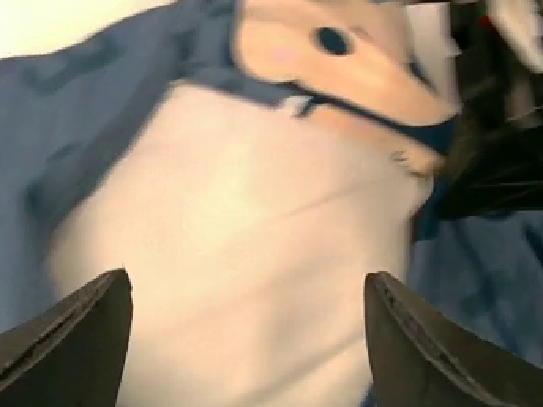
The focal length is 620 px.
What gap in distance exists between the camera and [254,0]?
1.049 feet

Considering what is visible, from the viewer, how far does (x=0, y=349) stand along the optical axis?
0.312ft

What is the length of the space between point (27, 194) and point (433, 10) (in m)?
0.307

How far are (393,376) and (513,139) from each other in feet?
0.507

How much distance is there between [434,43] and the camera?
1.433ft

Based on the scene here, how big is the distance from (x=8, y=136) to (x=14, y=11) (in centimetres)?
24.9

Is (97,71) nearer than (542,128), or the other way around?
(542,128)

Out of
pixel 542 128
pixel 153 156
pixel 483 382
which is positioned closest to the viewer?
pixel 483 382

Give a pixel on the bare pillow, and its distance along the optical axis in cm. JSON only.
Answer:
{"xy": [242, 221], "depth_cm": 28.7}

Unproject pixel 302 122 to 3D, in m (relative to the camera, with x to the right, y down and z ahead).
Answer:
(0.015, -0.039, 0.302)

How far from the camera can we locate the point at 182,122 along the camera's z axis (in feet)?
0.985

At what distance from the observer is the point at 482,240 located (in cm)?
32.6

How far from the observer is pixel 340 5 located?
0.338 metres

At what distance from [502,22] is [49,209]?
203 millimetres

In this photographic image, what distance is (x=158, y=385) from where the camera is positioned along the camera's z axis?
0.278 meters

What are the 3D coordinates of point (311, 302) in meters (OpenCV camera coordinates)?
(0.018, 0.045, 0.281)

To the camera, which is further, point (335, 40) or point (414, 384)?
point (335, 40)

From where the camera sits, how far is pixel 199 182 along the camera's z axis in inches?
11.51
